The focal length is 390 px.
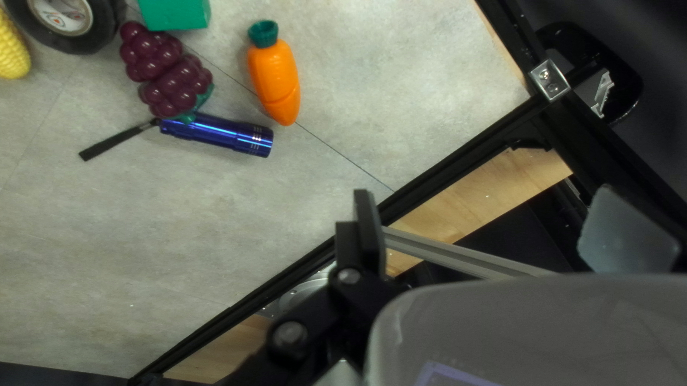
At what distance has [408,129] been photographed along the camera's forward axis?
1.187 ft

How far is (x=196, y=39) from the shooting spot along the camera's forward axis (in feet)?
0.90

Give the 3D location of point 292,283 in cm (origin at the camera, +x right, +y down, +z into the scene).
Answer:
(-6.5, 12.0, 52.3)

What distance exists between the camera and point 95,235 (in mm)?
407

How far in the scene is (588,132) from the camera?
31.2 centimetres

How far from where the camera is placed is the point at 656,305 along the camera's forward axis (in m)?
0.07

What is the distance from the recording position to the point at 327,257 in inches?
18.68

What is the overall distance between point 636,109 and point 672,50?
57 mm

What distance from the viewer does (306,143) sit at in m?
0.36

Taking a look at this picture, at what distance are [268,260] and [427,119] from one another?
10.31 inches

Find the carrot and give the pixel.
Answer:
[276, 82]

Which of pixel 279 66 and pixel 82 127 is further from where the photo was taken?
pixel 82 127

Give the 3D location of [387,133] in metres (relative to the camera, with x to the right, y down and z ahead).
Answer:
(0.044, -0.058, 0.362)

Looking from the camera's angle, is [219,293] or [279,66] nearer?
[279,66]

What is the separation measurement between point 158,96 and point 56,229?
0.24 metres

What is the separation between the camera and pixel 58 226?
0.39 meters

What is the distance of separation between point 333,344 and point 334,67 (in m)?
0.25

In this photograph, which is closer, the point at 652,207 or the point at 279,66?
the point at 652,207
